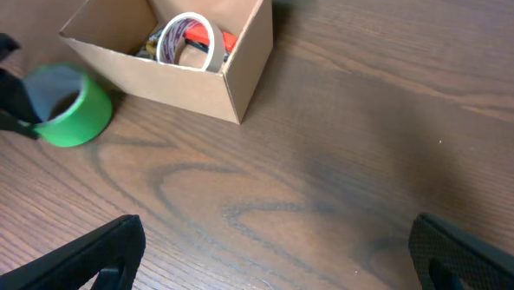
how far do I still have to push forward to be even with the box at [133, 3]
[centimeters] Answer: 32.9 centimeters forward.
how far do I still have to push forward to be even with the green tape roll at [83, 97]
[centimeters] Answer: 22.3 centimeters forward.
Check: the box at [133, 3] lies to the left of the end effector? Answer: Yes.
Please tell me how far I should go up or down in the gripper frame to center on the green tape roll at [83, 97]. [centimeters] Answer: The gripper should go 2.2 centimeters down.
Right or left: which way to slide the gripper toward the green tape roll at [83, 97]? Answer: The answer is left.
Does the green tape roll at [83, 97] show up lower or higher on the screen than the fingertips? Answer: The green tape roll at [83, 97] is higher in the photo.
